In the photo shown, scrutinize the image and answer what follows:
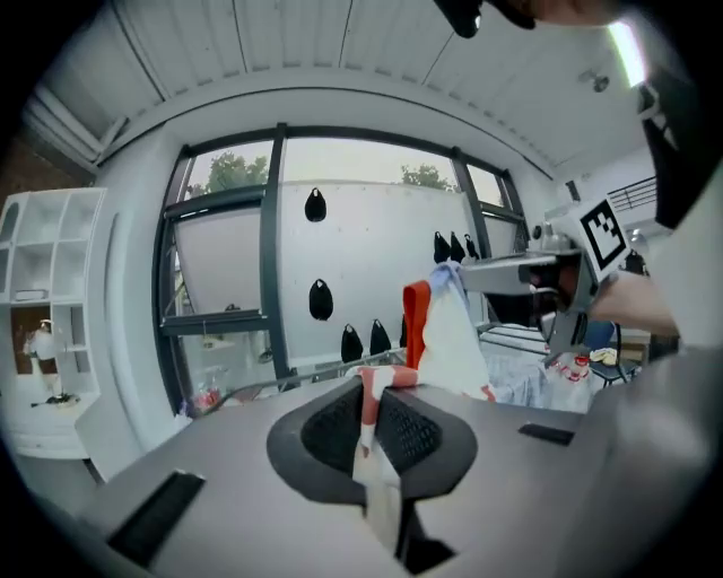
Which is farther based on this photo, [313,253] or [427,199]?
[427,199]

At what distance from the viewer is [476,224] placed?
1.323m

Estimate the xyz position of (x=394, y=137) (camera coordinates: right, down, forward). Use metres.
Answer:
(0.275, -1.399, 1.241)

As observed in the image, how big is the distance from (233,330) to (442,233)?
162.7cm

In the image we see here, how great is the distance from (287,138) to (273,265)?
112.6 cm

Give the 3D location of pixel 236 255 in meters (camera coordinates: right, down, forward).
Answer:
(-0.861, -0.232, 0.985)

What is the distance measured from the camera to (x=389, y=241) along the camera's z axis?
1.177 metres

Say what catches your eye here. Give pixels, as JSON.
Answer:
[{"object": "garment", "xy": [445, 339]}]

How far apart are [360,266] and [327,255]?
0.233 meters

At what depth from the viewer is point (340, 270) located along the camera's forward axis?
108.9cm

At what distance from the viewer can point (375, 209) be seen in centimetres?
117.2

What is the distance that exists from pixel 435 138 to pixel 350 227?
1312 millimetres

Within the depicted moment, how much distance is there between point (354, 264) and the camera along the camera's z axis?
111.1 cm

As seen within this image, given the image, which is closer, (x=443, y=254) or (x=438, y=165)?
(x=443, y=254)

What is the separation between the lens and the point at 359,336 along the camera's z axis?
108.5 centimetres

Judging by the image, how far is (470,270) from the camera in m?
0.159

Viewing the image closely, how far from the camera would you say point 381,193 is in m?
1.192

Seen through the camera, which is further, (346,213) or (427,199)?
(427,199)
